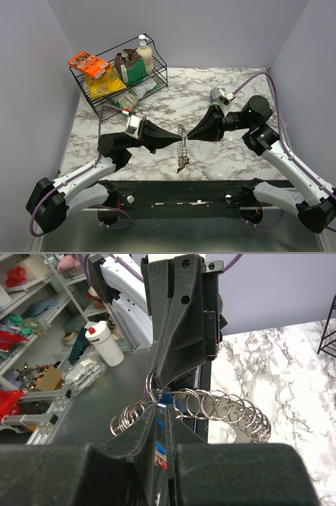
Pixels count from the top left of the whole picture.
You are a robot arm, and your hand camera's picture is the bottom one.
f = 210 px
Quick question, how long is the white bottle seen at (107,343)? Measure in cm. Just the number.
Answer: 17.6
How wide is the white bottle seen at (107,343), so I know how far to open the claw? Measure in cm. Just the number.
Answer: 7.5
